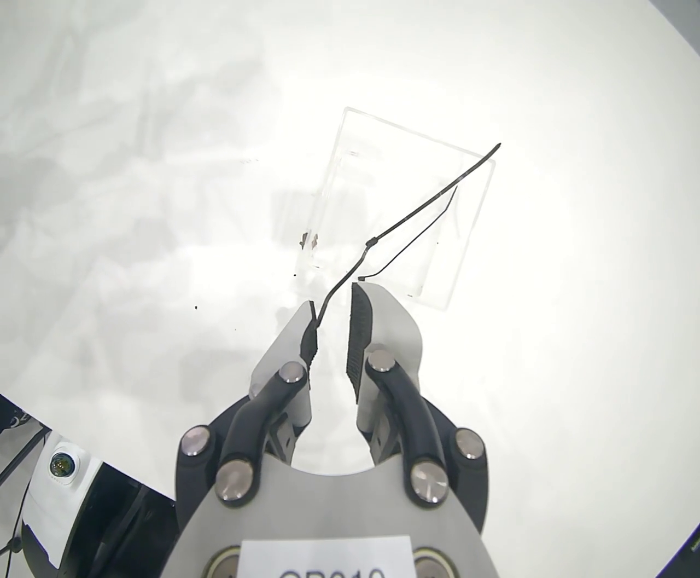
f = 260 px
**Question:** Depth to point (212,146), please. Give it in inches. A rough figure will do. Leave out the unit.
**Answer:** 7

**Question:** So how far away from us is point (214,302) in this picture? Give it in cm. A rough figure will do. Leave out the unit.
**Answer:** 19

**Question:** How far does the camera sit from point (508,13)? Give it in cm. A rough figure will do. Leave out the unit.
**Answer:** 19

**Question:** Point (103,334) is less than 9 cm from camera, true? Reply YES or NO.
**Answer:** NO

